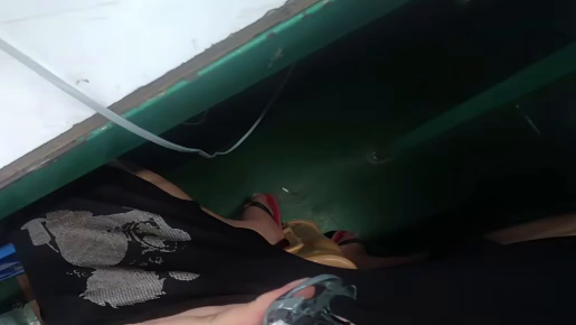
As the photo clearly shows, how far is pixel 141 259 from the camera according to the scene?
32.4 centimetres

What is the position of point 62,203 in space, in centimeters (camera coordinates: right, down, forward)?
(-24.1, 4.5, 35.0)

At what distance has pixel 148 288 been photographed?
0.298 meters

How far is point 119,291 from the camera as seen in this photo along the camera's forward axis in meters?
0.292

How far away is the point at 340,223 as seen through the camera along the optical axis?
95.7cm

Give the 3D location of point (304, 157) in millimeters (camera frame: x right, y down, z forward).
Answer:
(37, -12, 972)

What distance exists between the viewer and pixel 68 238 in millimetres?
321

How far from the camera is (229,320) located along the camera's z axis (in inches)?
5.53

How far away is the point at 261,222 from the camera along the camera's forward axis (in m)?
0.704

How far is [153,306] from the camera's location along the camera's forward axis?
294 mm

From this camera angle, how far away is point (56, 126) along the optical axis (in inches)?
7.76
